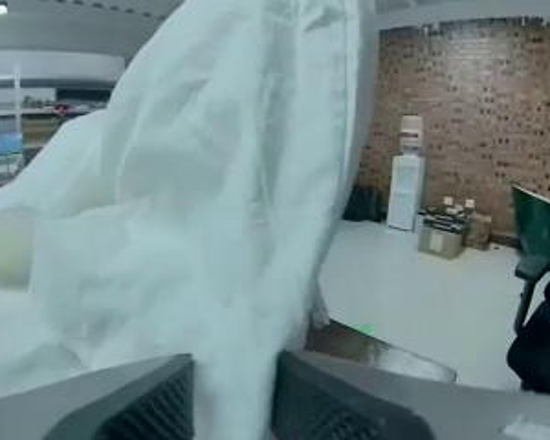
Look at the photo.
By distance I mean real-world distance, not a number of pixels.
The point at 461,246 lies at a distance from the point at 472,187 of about 0.73 meters.
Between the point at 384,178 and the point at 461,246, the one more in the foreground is the point at 461,246.
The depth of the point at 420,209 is 3.24 meters.
